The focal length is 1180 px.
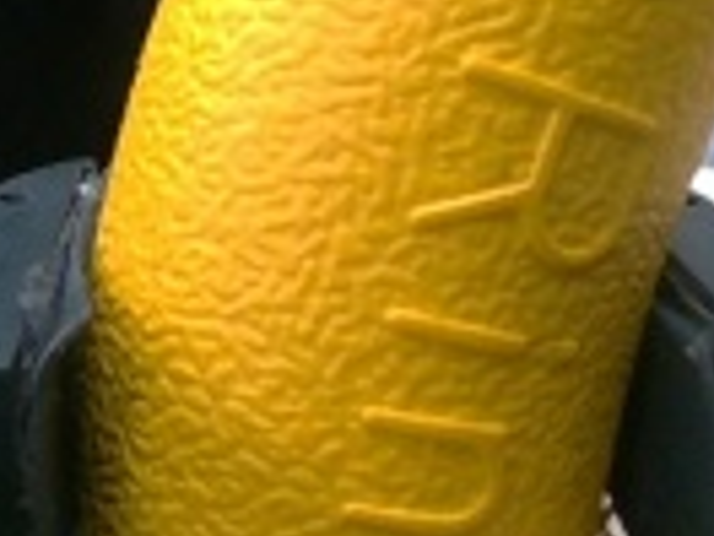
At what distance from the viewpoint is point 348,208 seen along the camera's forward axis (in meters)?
0.073

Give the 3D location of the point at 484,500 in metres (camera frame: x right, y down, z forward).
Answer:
(0.008, 0.015, 0.079)

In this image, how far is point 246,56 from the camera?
0.241 feet

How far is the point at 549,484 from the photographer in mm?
81

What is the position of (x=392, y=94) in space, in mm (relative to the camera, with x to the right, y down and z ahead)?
(2, -11, 71)

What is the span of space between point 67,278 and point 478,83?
33 mm

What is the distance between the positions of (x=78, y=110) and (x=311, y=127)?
146.1 centimetres

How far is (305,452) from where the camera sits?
0.250 ft

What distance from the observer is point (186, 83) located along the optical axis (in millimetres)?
76

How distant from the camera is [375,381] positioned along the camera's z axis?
0.246ft

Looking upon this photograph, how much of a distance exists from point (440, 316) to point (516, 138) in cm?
1.2

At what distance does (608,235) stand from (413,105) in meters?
0.015

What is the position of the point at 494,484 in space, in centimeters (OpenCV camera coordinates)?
(0.9, 1.4, 7.8)

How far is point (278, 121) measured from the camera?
7.3cm

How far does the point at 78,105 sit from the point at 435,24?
1.463m

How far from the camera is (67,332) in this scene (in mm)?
78

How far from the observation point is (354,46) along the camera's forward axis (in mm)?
71
